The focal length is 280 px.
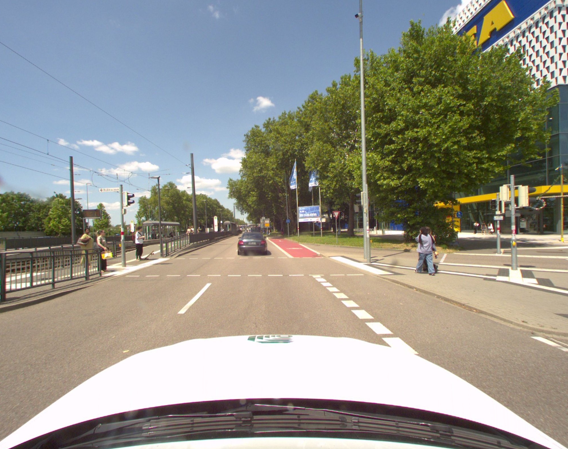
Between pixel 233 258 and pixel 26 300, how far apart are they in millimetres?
9629

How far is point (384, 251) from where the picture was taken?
19.1 metres

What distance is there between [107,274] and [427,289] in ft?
32.4

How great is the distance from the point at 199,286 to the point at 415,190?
2004 centimetres

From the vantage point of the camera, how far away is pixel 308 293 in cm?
661

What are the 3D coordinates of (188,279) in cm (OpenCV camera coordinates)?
(-300, 169, 833)

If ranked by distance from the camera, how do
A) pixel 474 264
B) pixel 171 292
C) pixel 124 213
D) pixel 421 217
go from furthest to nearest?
pixel 421 217 → pixel 474 264 → pixel 124 213 → pixel 171 292

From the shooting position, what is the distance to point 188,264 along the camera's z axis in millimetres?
12288

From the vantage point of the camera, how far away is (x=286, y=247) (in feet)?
76.6

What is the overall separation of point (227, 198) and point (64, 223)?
33.0m

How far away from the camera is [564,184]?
2456 centimetres

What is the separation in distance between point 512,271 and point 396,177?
1179 centimetres

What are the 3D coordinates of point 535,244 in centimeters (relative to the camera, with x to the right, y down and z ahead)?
(1994, 157, 2337)

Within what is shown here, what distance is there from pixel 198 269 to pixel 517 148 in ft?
74.7

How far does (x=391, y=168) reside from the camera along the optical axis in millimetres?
21881

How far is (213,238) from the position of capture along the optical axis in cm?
3499

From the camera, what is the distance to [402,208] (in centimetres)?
2272

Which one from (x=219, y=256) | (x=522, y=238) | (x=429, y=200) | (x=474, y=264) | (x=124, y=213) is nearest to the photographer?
(x=124, y=213)

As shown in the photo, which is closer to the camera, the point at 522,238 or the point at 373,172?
the point at 373,172

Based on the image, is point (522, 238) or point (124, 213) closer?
point (124, 213)

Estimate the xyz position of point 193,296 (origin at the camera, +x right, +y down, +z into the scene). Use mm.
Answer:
(-2107, 1633, 6193)

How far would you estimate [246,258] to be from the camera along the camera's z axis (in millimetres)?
14459

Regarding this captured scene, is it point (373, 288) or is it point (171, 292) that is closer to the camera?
point (171, 292)
